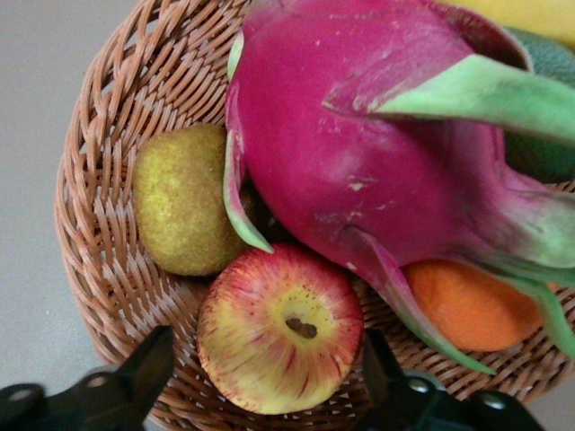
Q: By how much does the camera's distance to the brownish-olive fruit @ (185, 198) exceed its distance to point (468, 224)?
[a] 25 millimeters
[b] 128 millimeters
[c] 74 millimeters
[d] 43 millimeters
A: [a] 25 millimeters
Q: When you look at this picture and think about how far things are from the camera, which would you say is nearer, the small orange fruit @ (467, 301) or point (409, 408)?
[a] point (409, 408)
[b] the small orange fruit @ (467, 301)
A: [a] point (409, 408)
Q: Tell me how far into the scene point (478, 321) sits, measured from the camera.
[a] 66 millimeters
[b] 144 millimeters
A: [b] 144 millimeters
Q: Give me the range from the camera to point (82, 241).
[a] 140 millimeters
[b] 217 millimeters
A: [a] 140 millimeters
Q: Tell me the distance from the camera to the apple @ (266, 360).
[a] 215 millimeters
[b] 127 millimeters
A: [b] 127 millimeters
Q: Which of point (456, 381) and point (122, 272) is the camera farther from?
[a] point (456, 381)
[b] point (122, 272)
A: [a] point (456, 381)
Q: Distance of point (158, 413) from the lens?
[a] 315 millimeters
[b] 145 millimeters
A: [b] 145 millimeters
